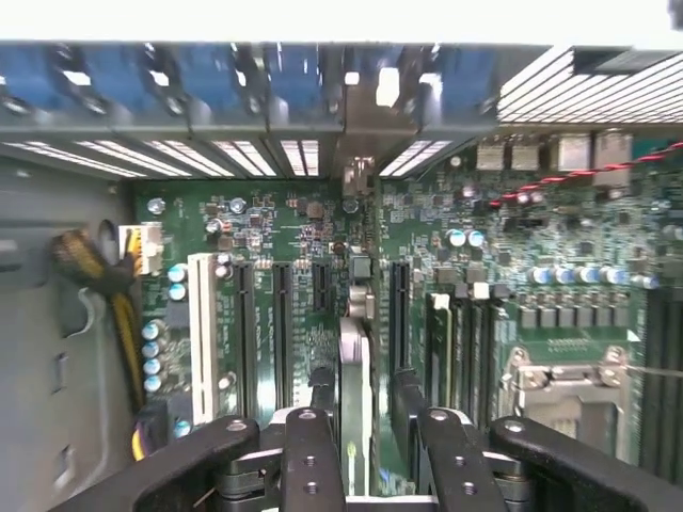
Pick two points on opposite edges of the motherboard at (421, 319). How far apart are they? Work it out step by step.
True size ≈ 27.3 cm
Endpoints: (142, 352), (647, 293)
Apparent size = √((647 − 142)² + (352 − 293)²) = 508 px
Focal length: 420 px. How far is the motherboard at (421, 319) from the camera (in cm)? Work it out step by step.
Depth = focal length × true size / apparent size = 420 × 27.3 / 508 = 22.6 cm
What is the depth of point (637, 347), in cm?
23.2
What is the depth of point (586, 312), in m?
0.224
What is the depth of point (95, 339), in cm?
18.8
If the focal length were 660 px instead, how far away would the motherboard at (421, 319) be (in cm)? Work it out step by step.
Depth = focal length × true size / apparent size = 660 × 27.3 / 508 = 35.5 cm
